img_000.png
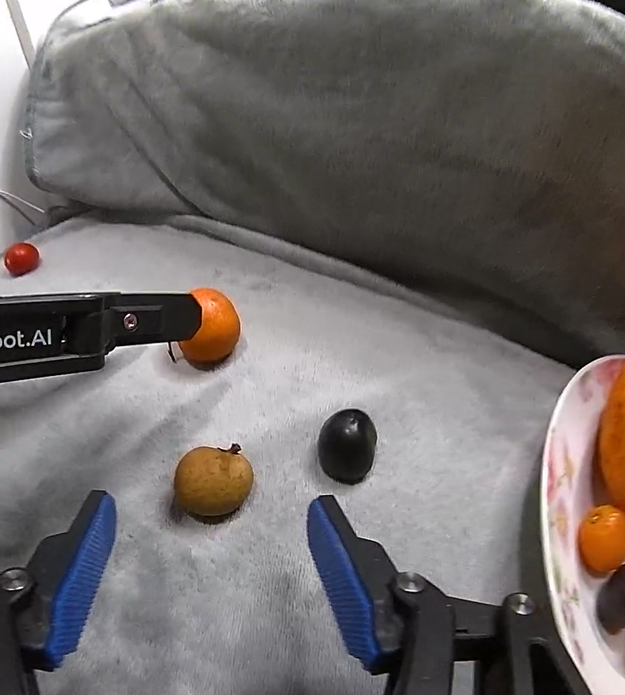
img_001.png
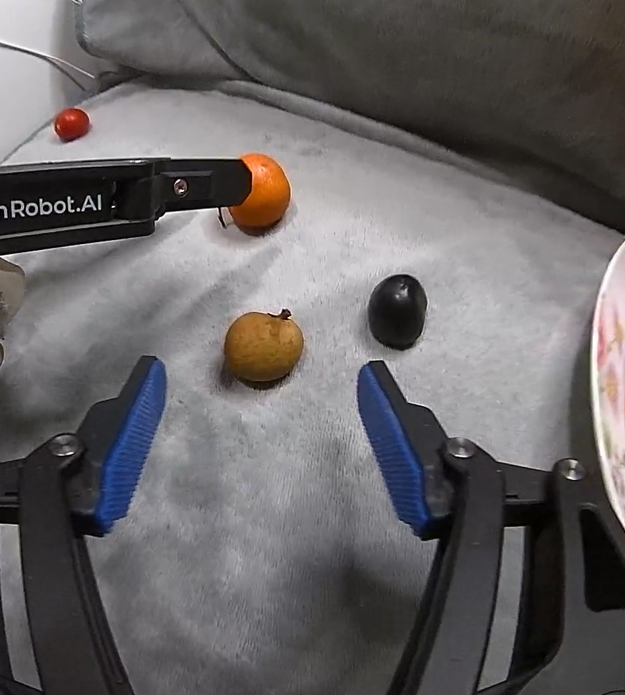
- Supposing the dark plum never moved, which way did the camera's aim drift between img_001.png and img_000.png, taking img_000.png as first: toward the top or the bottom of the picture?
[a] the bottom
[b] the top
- a
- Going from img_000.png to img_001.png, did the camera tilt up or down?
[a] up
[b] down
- b
